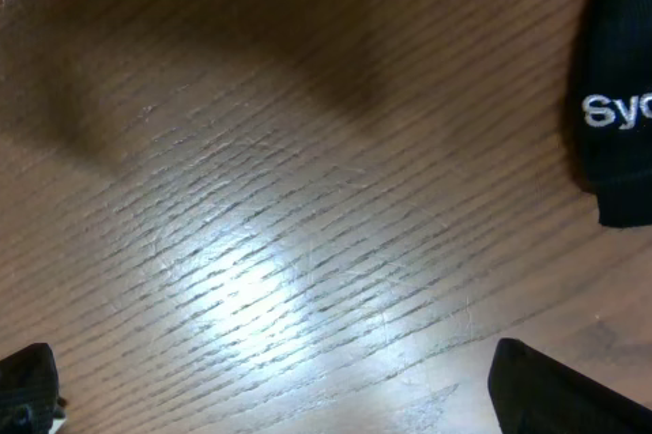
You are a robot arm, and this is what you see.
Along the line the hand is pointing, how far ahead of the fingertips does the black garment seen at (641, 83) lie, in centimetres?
5.1
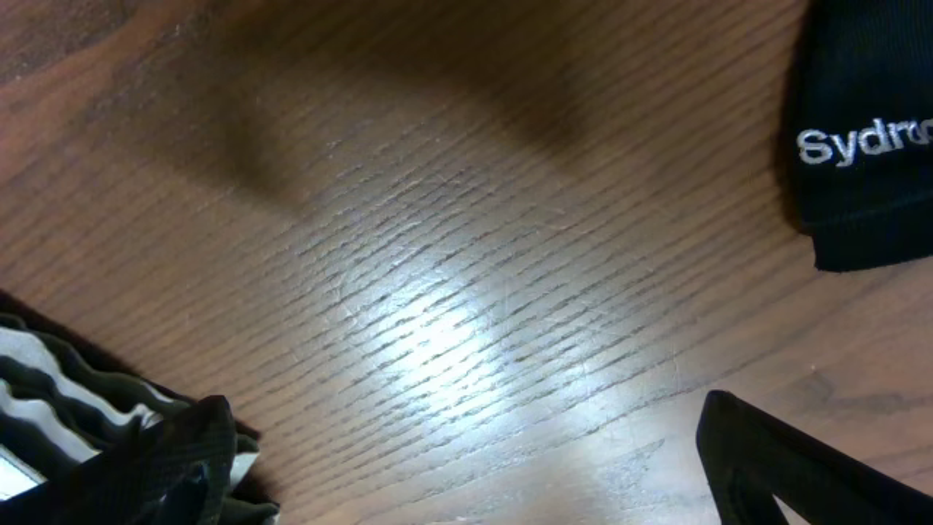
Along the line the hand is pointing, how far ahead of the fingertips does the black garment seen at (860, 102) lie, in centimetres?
5.1
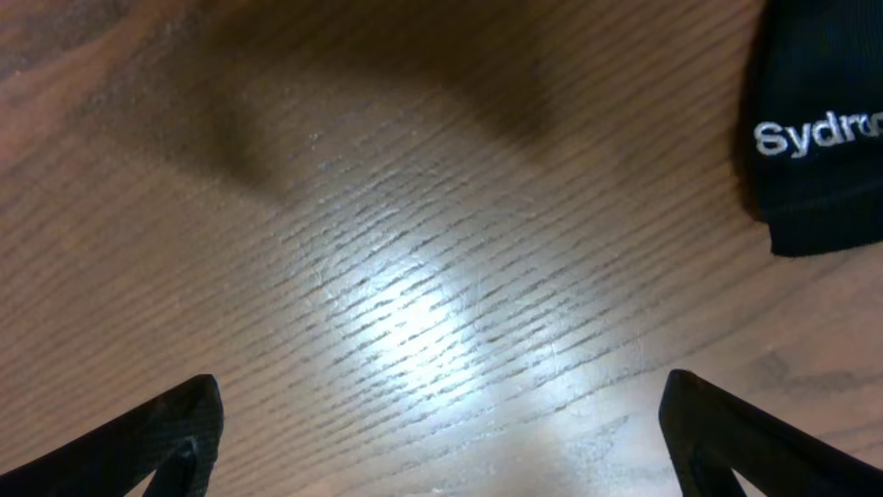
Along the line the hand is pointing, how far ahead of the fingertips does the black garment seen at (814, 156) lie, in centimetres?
5.0
